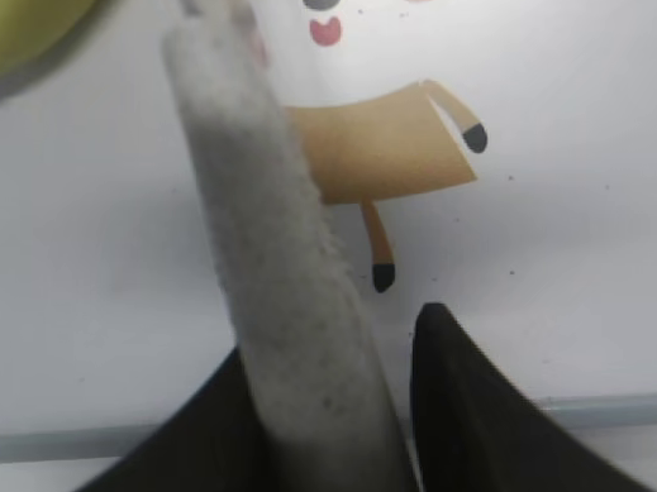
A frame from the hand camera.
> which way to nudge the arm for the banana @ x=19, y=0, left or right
Left
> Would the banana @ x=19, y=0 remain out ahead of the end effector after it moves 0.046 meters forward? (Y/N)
N
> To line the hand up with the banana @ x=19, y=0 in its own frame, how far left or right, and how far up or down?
0.062 meters left, then 0.064 meters up
